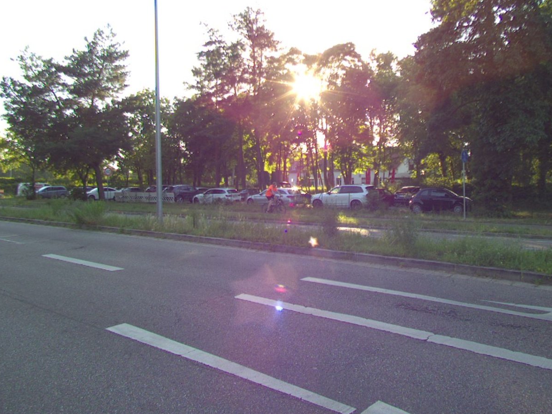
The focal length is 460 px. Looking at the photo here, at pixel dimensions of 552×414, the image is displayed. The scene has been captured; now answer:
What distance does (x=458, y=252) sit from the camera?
8207mm

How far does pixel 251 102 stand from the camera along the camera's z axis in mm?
47155

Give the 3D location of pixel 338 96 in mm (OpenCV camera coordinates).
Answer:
(6349, -10896, 46099)

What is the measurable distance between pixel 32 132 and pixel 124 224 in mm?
28576

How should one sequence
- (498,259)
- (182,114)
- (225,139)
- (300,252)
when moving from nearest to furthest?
(498,259) < (300,252) < (225,139) < (182,114)

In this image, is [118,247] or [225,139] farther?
[225,139]

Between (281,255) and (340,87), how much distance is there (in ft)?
122

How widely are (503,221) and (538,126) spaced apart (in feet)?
14.4

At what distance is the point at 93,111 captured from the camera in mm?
38499

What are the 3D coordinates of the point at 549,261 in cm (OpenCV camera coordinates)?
(425, 82, 713)

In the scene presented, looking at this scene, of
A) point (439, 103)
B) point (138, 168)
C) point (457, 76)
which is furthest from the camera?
point (138, 168)

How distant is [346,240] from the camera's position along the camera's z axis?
9.74 meters

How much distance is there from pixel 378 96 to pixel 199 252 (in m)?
38.6

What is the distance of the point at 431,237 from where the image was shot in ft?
30.4

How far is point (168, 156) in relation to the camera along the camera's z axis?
58.7 meters

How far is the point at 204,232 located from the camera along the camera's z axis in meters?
12.1

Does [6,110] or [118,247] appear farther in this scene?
[6,110]

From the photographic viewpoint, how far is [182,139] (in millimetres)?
57521

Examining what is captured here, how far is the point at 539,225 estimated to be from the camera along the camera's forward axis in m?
19.5

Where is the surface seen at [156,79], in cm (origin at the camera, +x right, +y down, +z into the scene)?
(-372, -384, 1425)

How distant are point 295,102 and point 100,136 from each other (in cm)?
1804

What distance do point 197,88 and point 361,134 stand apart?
22.8 m

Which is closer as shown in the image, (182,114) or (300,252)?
(300,252)
